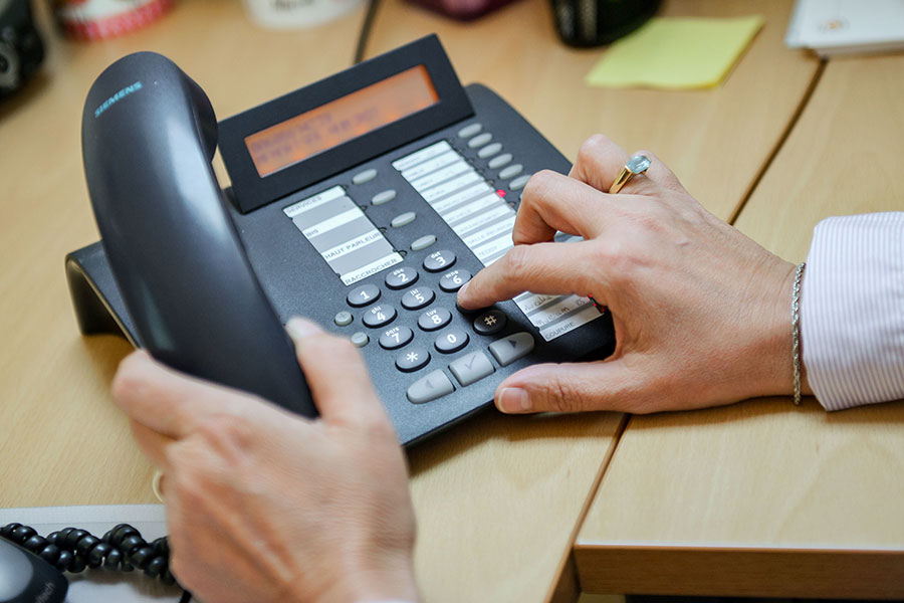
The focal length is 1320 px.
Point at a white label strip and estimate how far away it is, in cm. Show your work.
Position in the image: (485, 227)
Edge pixels: (419, 151), (574, 328)
Span in the image = sqrt((574 - 419)**2 + (328 - 151)**2) = 235 px
True span ~ 10.9 cm
Distance from the camera = focal length * true span / span in the image = 1320 * 10.9 / 235 = 61.2 cm
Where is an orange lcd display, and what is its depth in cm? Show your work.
Position in the image: (342, 120)
Edge pixels: (251, 158), (432, 81)
Span in the image = sqrt((432 - 251)**2 + (158 - 81)**2) = 197 px
True span ~ 9.7 cm
Distance from the camera = focal length * true span / span in the image = 1320 * 9.7 / 197 = 65.0 cm
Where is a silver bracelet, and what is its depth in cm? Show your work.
Position in the image: (797, 331)
Edge pixels: (797, 405), (802, 262)
Span in the image = sqrt((802 - 797)**2 + (405 - 262)**2) = 143 px
True span ~ 5.8 cm
Distance from the camera = focal length * true span / span in the image = 1320 * 5.8 / 143 = 53.5 cm
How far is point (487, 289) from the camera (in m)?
0.56
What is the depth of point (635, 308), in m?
0.54
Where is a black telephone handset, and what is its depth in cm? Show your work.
Position in the image: (179, 233)
Edge pixels: (113, 64), (287, 408)
Span in the image = sqrt((287 - 113)**2 + (408 - 64)**2) = 386 px
True span ~ 14.8 cm
Distance from the camera = focal length * true span / span in the image = 1320 * 14.8 / 386 = 50.6 cm
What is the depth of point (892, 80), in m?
0.73
